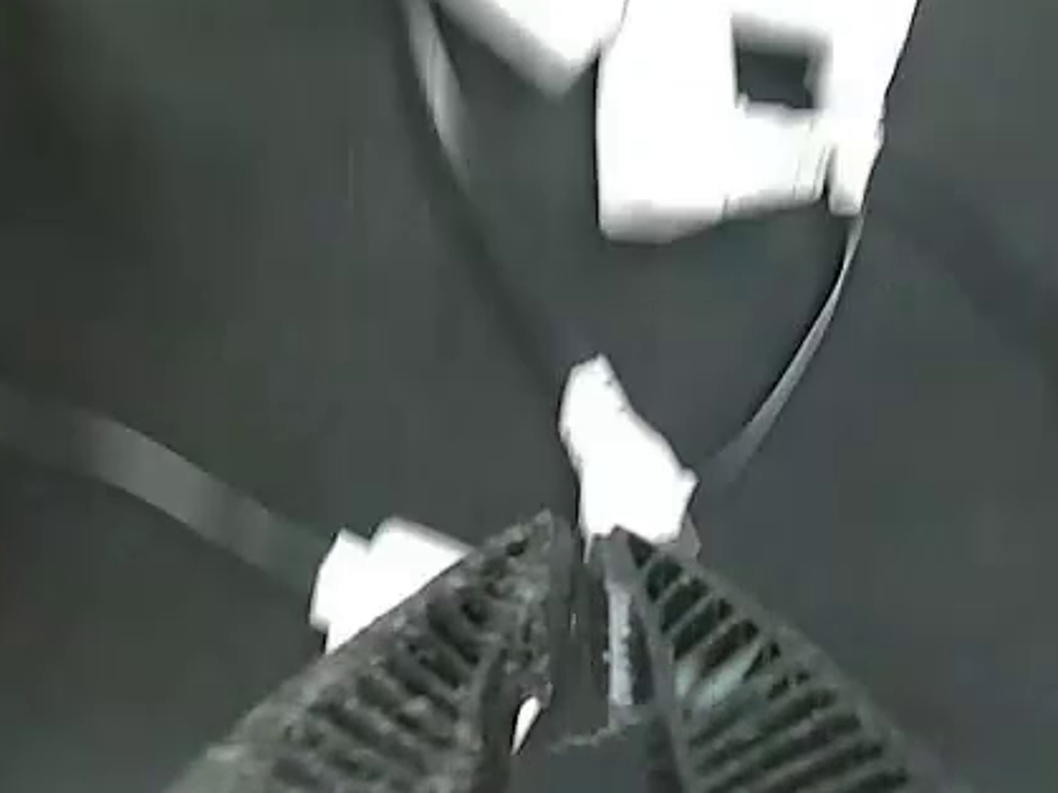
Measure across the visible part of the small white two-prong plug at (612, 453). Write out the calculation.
Real size ≈ 2.6 cm
Endpoints: (571, 463), (667, 442)
Size in the image = sqrt((667 - 571)^2 + (463 - 442)^2) = 98 px
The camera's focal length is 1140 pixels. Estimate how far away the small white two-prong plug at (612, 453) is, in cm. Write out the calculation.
Distance from the camera = focal length * real size / size in the image = 1140 * 2.6 / 98 = 30.2 cm
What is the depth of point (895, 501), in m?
0.32
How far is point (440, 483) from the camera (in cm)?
28.2
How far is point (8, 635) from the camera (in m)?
0.26
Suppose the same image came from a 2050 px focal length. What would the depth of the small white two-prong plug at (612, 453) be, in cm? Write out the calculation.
Distance from the camera = focal length * real size / size in the image = 2050 * 2.6 / 98 = 54.4 cm
